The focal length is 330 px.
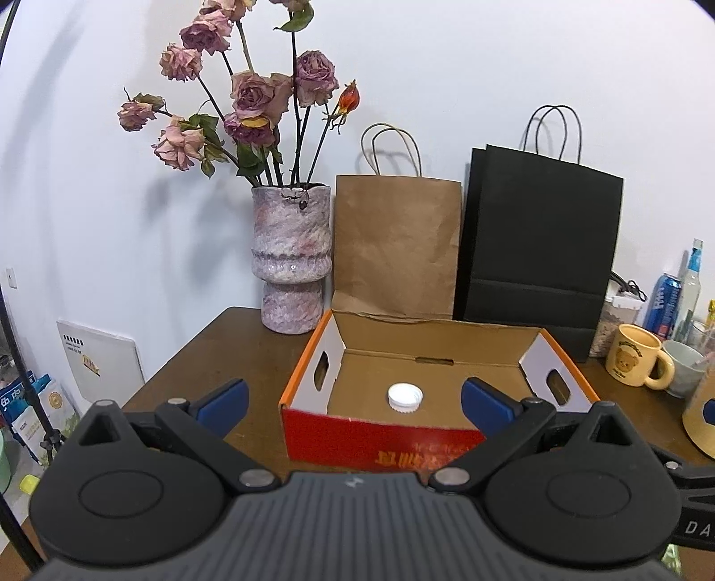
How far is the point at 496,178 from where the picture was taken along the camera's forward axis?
426 mm

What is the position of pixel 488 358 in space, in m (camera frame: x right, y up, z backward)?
(0.204, -0.091, -0.478)

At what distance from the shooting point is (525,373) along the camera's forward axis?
1.467 feet

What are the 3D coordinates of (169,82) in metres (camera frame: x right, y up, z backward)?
(-0.397, 0.459, -0.518)

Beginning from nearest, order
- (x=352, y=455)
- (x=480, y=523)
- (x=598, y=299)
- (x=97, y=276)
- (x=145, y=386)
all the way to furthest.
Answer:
(x=480, y=523)
(x=352, y=455)
(x=145, y=386)
(x=598, y=299)
(x=97, y=276)

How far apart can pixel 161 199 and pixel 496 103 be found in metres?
0.691

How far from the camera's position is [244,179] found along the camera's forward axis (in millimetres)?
581

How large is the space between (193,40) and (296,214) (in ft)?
0.952

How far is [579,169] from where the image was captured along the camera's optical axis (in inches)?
15.59

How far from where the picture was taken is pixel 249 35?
0.468m

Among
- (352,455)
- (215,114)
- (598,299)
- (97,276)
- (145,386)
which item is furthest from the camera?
(97,276)

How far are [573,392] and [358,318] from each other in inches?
12.28

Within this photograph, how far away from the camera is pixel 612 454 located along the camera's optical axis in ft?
0.178

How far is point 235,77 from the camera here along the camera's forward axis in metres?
0.318

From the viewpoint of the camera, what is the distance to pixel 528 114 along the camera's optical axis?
0.468m

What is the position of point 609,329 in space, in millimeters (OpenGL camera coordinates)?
(460, -56, -476)

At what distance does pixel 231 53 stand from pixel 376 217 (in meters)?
0.444

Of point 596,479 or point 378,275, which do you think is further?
point 378,275

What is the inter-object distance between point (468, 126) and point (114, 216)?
2.627ft

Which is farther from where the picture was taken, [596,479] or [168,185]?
[168,185]

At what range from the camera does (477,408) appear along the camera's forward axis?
12.1cm

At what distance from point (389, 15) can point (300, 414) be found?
24.95 inches
